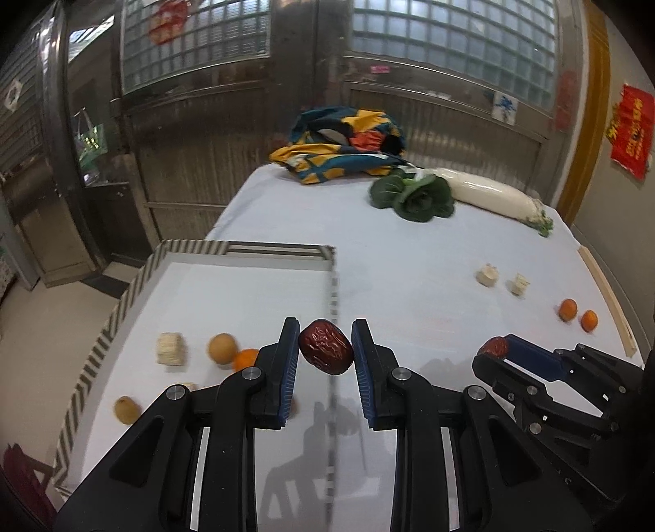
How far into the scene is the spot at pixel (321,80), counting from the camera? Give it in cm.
52.7 cm
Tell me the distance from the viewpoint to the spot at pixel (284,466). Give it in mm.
141 mm
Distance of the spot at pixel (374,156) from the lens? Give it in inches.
19.4 in
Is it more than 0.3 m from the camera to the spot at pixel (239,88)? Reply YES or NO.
YES
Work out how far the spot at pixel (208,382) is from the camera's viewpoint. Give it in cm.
18.7 cm
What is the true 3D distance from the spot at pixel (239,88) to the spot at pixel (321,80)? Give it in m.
0.242 m
